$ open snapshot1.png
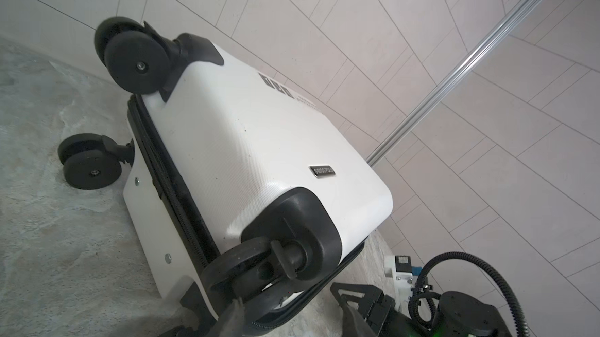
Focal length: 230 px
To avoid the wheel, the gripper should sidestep right.
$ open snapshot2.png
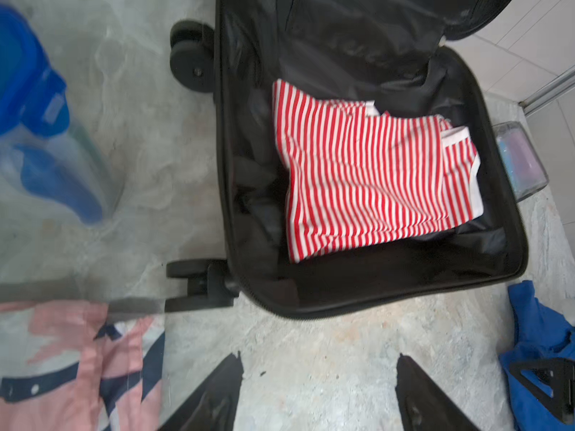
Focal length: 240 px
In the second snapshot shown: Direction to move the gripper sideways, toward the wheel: left.
